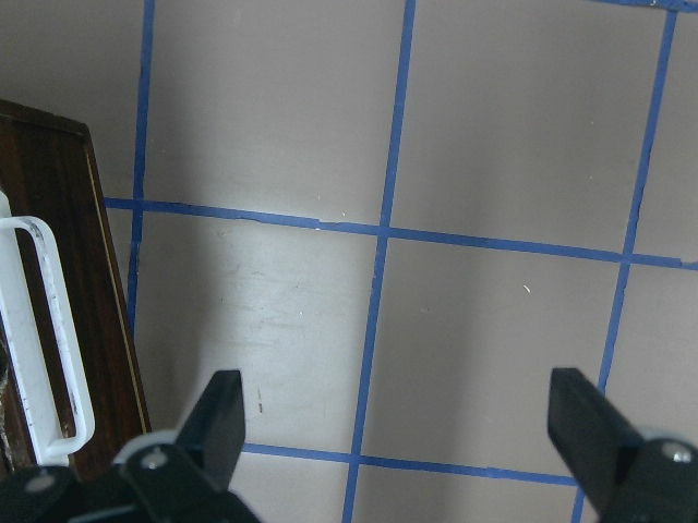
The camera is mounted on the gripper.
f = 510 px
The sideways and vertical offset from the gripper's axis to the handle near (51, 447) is 22.0 cm to the left and 12.3 cm down.
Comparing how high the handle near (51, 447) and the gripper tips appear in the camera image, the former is lower.
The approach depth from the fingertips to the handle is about 15.5 cm.
